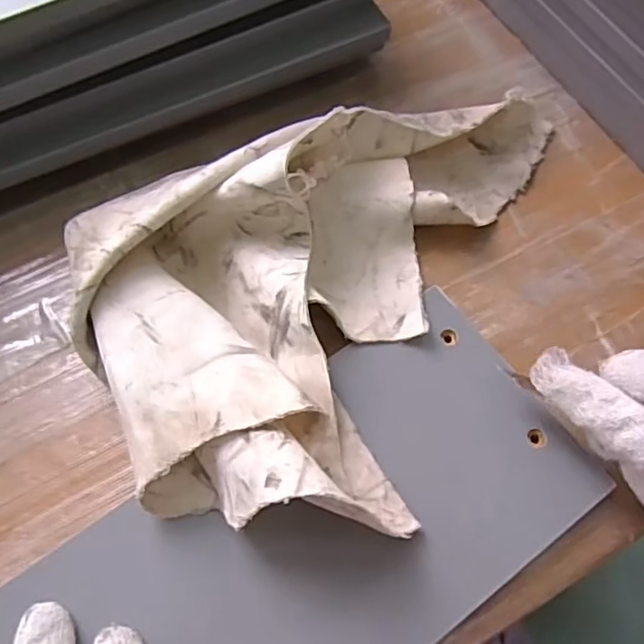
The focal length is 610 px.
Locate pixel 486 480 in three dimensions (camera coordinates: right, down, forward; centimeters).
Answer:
(7.7, 7.4, 28.7)

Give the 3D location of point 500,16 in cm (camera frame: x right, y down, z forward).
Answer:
(12.5, -21.3, 42.1)

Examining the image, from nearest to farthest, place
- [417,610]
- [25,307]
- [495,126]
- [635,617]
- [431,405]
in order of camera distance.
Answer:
[417,610], [431,405], [25,307], [495,126], [635,617]

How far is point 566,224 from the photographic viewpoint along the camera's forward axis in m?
0.356

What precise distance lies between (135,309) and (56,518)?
106 mm

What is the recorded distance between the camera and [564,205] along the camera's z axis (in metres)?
0.362

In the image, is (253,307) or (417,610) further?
(253,307)

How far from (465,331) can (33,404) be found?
226mm

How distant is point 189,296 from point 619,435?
199 millimetres

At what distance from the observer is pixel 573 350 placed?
0.324 m

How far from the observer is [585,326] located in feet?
1.084

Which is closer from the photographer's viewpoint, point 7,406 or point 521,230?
point 7,406

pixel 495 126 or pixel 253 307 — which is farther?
pixel 495 126

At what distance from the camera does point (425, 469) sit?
28.8 cm

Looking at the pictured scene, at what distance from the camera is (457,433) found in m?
0.295

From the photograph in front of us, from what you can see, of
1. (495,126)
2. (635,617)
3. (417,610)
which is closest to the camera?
(417,610)

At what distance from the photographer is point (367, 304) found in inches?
12.70

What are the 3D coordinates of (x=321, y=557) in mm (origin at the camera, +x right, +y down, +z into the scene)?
(0, 106, 277)

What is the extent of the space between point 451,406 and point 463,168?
0.152m

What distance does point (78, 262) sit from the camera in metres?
0.298

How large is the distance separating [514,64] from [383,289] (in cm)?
19.6

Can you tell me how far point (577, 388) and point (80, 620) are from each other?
0.232 metres

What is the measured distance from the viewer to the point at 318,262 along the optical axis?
341mm
